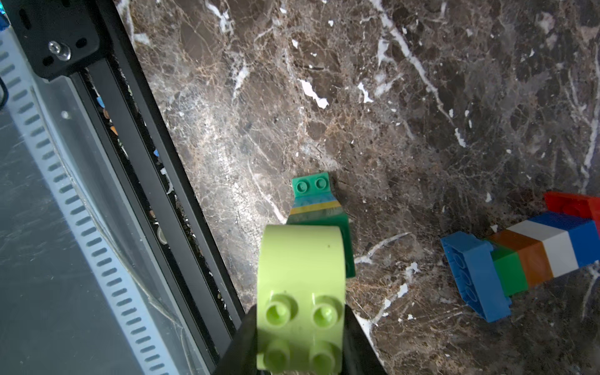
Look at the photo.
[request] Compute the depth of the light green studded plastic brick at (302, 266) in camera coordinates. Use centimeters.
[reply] 7.3cm
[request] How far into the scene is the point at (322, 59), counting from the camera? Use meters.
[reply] 0.182m
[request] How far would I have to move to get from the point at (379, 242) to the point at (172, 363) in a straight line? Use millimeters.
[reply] 252mm
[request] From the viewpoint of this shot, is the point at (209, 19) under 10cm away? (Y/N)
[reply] N
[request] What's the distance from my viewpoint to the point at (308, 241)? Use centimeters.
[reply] 7.8cm
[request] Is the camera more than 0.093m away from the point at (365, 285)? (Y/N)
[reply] Y
